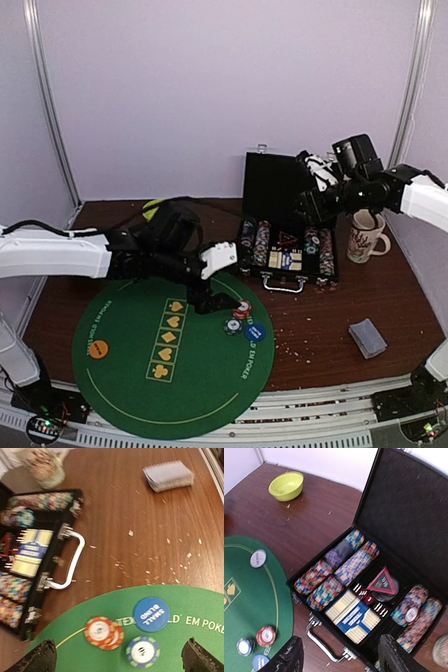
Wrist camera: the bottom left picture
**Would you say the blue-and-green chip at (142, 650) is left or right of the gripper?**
Right, that's it.

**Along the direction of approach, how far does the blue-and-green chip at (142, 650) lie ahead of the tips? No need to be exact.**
Something like 7 centimetres.

